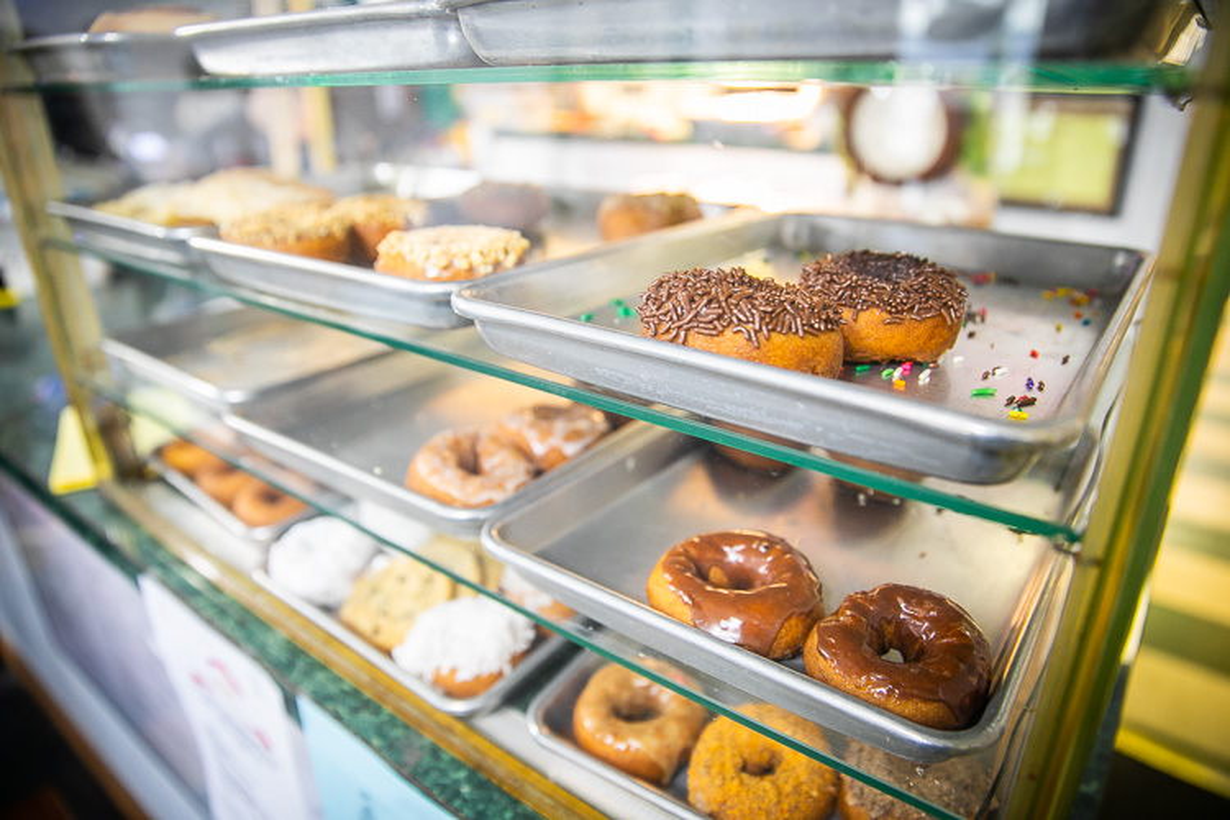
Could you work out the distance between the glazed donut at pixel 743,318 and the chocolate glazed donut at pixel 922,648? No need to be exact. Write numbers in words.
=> one hundred sixty-six millimetres
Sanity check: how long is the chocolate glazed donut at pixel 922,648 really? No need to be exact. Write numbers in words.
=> seventy-eight millimetres
